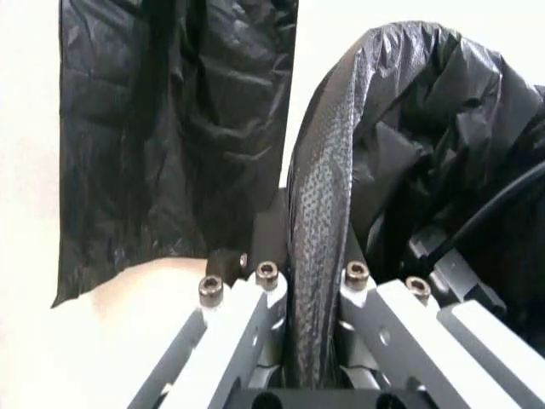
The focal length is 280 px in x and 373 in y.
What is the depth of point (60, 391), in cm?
35.5
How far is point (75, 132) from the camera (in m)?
0.257
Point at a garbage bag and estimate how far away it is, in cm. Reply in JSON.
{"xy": [174, 85], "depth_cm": 37.0}
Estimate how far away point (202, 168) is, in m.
0.392
